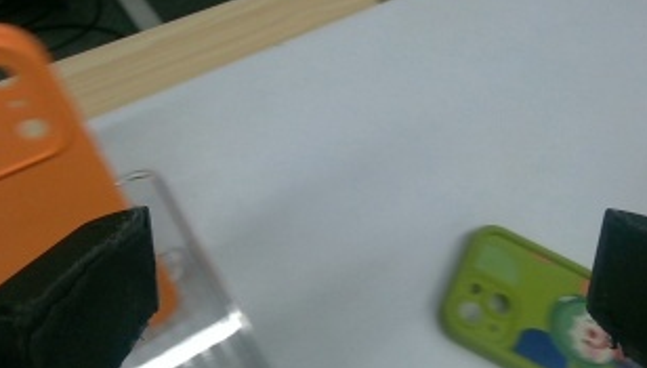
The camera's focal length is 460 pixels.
### Which one is farther, camera-wise: the spot at pixel (557, 366) or the spot at pixel (507, 226)?
the spot at pixel (507, 226)

### Which one is farther, camera-wise: the spot at pixel (99, 333) or the spot at pixel (517, 36)?
the spot at pixel (517, 36)

### Which one is farther, camera-wise: the spot at pixel (45, 127) or the spot at pixel (561, 240)?
the spot at pixel (561, 240)

### Depth of the spot at pixel (156, 230) from the viewer?
10.9 inches

### Q: distance between the spot at pixel (45, 127) and the spot at pixel (517, 36)?
14.3 inches

### how far the spot at pixel (561, 240) from the spot at pixel (557, 366)
3.3 inches

